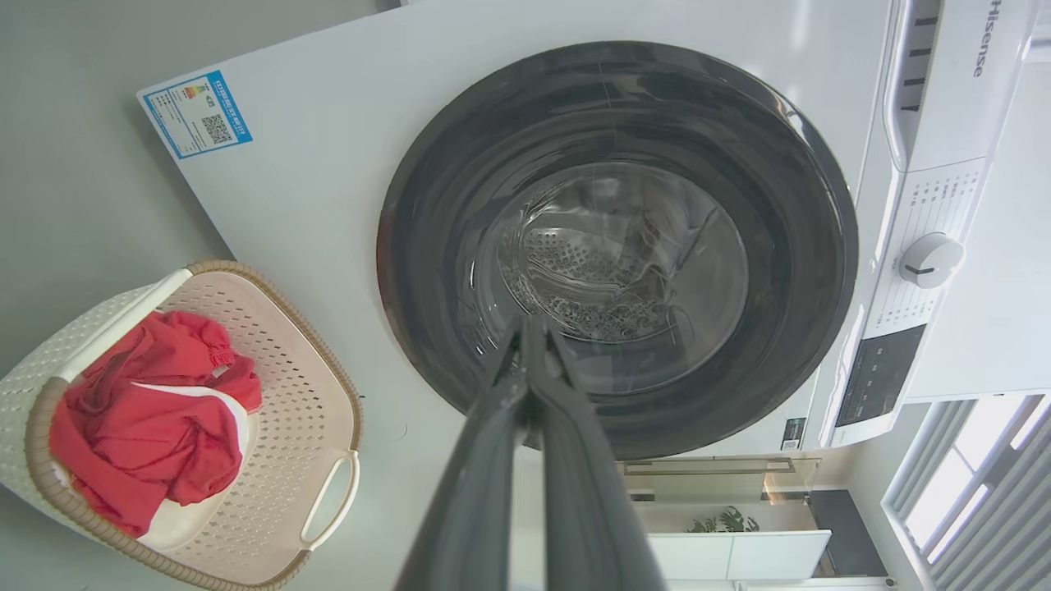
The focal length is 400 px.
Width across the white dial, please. 48 millimeters
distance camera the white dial 386 millimeters
